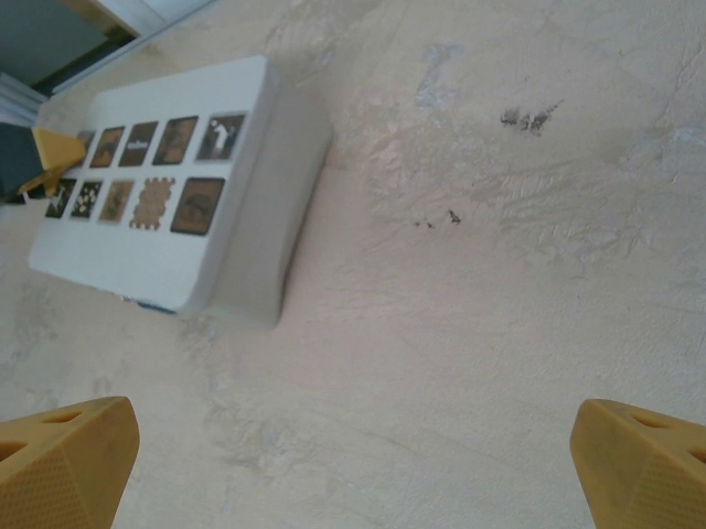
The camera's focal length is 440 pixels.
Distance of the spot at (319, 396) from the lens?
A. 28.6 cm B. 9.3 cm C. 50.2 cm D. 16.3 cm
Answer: A
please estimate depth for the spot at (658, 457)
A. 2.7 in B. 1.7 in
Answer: A
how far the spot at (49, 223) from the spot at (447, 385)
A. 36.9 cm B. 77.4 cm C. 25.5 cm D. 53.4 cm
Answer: A
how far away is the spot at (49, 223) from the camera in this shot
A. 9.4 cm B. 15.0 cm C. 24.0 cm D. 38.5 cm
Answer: D
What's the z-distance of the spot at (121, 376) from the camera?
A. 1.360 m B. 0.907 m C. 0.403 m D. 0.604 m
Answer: C
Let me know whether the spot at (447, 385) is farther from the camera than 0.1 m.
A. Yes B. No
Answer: A
